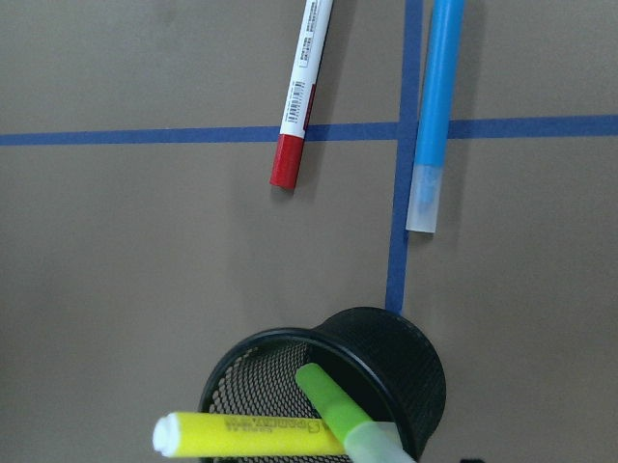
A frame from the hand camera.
1. Give an estimate of the distance between the blue pen near (439, 87) and the spot at pixel (288, 285). (Unit: centimetres) Digits only. Don't guess: give "missing" if it isn't shown.
14.3
2. Point to a yellow pen, then give the depth in centimetres. Don't guess: give "missing" if it isn't shown.
(252, 437), 16.1cm
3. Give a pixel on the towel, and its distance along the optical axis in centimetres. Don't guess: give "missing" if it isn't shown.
missing
4. Where in the image do you see the red cap, and how far from the camera (in centimetres)? Don't guess: give "missing" if it isn't shown.
(288, 161), 26.7cm
